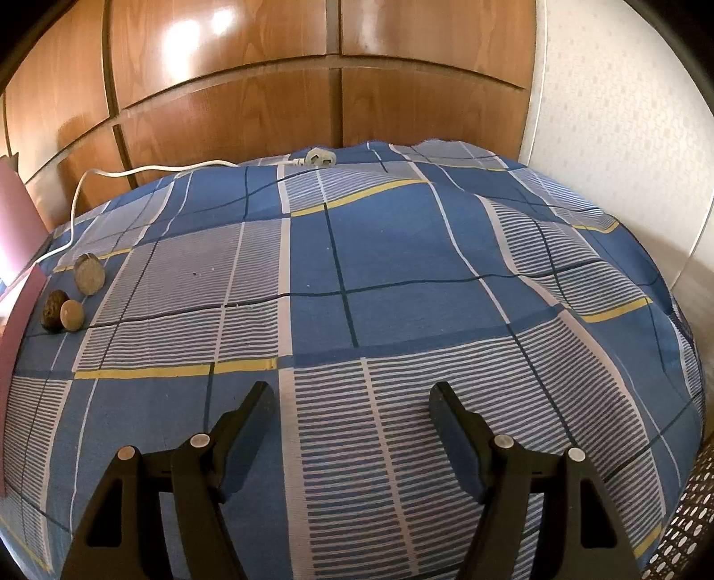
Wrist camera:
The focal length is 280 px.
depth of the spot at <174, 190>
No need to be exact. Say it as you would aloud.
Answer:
Twenty-nine centimetres.
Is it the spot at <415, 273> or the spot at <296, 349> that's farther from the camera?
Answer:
The spot at <415, 273>.
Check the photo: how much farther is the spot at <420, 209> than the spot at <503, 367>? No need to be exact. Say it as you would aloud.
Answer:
Eight centimetres.
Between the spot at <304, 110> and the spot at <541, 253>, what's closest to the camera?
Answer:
The spot at <541, 253>.
